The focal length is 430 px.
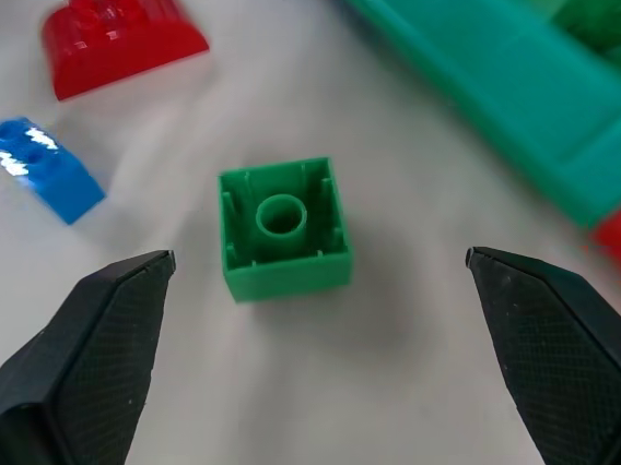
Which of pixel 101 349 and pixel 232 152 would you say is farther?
pixel 232 152

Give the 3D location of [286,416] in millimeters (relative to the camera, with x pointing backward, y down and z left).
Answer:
(-107, 46, 6)

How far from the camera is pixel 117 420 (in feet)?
0.229

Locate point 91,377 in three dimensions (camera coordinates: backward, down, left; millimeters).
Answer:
(-62, 21, 32)

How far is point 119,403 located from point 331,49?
15.2 centimetres

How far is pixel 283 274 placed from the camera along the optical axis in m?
0.111

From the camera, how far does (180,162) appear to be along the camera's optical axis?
5.86 inches

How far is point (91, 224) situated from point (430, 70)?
0.383 ft

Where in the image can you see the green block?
(283, 228)

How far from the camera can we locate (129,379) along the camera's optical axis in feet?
0.245

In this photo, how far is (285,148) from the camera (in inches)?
5.91

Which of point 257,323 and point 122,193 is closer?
point 257,323

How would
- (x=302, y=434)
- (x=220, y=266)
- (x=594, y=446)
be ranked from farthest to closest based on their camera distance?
1. (x=220, y=266)
2. (x=302, y=434)
3. (x=594, y=446)

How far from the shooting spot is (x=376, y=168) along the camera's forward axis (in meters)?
0.143

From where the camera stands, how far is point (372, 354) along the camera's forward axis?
0.114 meters

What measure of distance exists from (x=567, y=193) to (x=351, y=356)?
0.068 m

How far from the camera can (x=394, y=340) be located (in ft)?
0.377

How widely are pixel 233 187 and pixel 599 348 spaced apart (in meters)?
0.090
